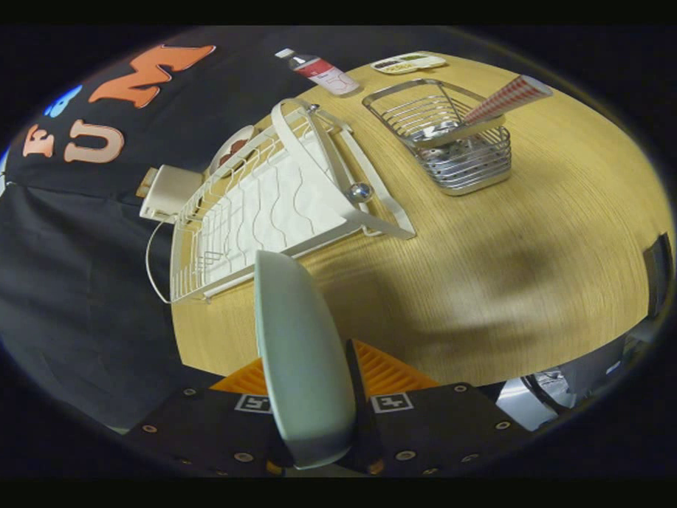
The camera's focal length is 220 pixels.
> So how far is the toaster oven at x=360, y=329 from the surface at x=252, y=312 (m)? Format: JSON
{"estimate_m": null}
